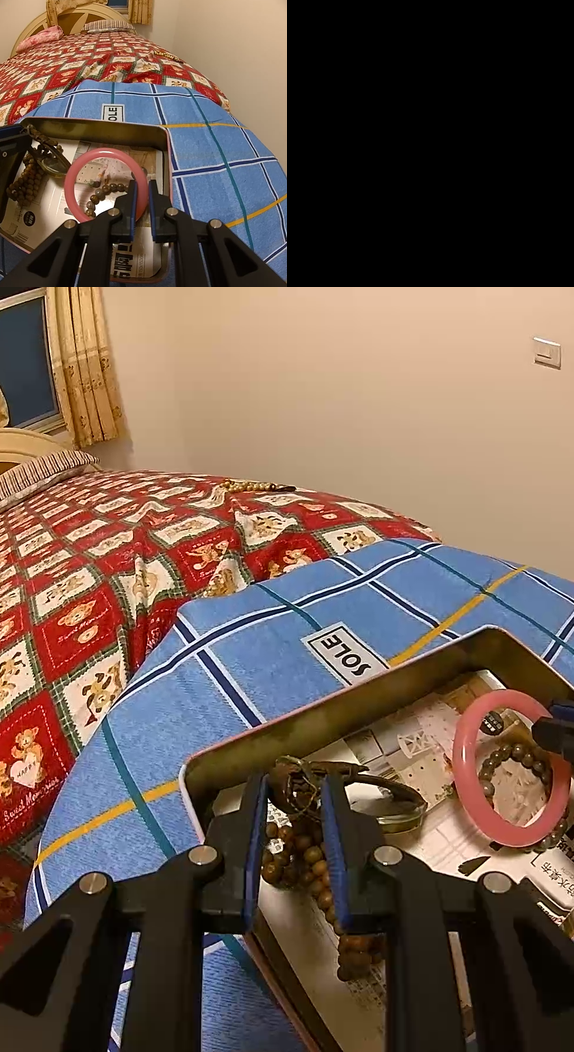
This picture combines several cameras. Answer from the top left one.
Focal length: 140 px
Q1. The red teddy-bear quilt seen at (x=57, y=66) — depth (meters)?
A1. ~0.38 meters

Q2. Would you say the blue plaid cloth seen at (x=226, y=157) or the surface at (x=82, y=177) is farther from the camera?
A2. The blue plaid cloth seen at (x=226, y=157)

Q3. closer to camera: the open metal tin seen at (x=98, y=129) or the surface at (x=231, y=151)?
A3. The open metal tin seen at (x=98, y=129)

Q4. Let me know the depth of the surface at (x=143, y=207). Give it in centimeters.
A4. ~11 centimeters

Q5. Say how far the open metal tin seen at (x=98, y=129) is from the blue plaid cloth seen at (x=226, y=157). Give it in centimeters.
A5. ~18 centimeters

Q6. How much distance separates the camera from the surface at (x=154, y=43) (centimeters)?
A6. ~89 centimeters

